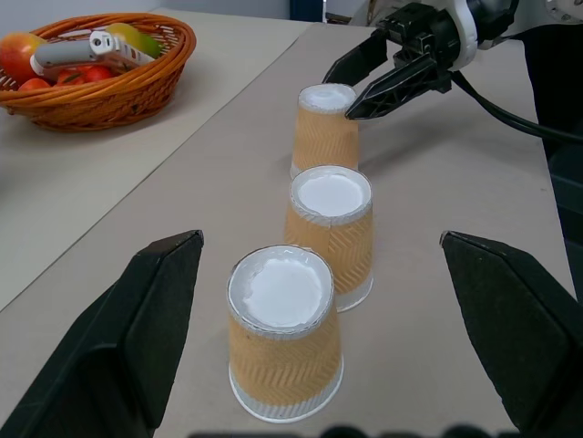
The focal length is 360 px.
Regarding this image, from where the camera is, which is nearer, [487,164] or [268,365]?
[268,365]

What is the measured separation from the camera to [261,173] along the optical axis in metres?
0.36

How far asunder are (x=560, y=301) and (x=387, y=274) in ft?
0.66

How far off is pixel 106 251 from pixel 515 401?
0.29 metres

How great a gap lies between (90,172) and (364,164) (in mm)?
278

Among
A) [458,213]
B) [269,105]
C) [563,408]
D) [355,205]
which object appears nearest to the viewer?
[563,408]

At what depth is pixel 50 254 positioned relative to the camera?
0.29 metres

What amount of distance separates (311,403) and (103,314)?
0.16 meters

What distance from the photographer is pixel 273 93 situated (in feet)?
1.59

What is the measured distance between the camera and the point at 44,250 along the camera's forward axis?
28.9cm

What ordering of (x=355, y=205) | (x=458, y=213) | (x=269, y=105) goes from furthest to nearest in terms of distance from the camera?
(x=269, y=105), (x=458, y=213), (x=355, y=205)

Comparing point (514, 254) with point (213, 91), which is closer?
point (514, 254)

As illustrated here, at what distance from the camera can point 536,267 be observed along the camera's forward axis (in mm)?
73

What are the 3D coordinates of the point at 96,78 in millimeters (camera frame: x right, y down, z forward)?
(-230, -168, 421)

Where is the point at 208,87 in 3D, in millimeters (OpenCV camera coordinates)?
(-116, -188, 504)

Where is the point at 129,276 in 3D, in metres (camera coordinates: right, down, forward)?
(-0.032, 0.011, 0.071)

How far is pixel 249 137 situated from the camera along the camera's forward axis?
405mm

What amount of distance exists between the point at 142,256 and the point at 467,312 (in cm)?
7.8

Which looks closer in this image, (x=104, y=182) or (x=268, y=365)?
(x=268, y=365)

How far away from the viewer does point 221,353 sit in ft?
0.73

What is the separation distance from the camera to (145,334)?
2.58 inches

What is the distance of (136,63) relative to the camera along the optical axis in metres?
0.44
